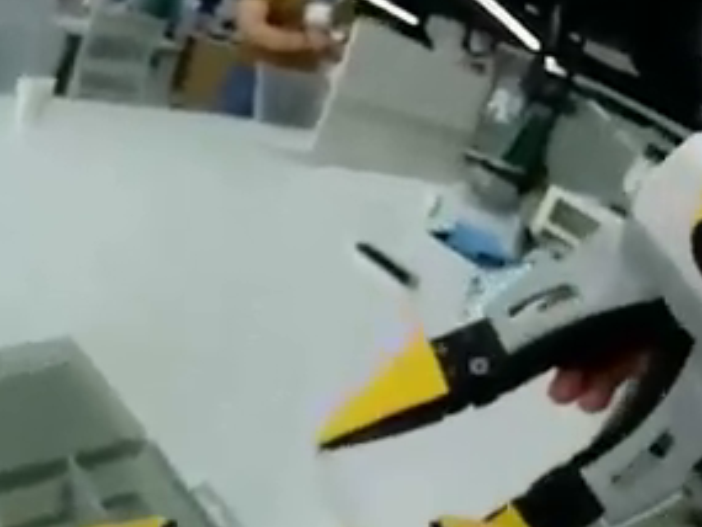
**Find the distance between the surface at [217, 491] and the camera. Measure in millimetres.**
315 mm

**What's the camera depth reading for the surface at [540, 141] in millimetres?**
2047 mm

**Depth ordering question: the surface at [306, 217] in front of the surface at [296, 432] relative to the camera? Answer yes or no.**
No

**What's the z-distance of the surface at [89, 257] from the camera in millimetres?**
496 mm

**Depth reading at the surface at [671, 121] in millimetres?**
4574 mm

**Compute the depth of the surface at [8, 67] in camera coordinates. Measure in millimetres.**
993 mm

